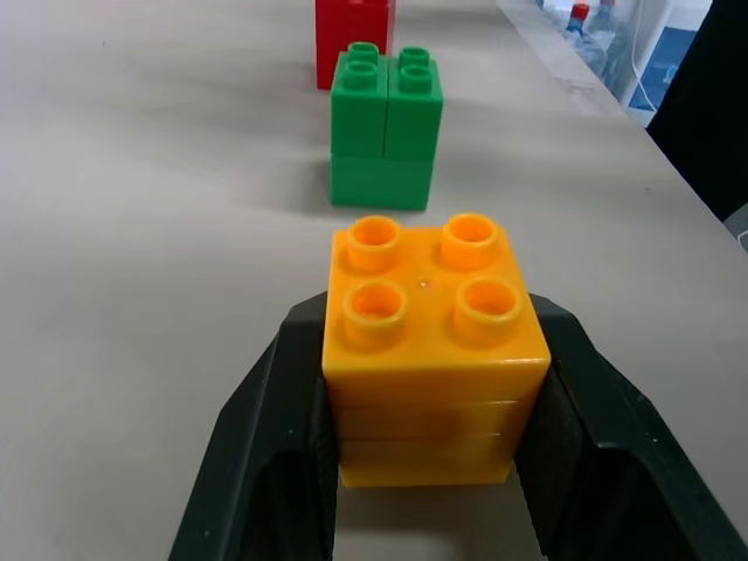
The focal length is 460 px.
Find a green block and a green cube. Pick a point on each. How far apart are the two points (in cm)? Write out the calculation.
Green block: at (359, 84), depth ~ 12.6 cm
Green cube: at (362, 181), depth ~ 14.0 cm
Difference across the image ~ 2.4 cm
Depth difference = 14.0 - 12.6 = 1.4 cm
Straight-line distance = sqrt(difference across the image**2 + depth difference**2) = sqrt(2.4**2 + 1.4**2) = 2.8 cm
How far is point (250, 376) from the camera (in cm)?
7.2
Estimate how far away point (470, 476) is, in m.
0.08
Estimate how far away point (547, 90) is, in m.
0.23
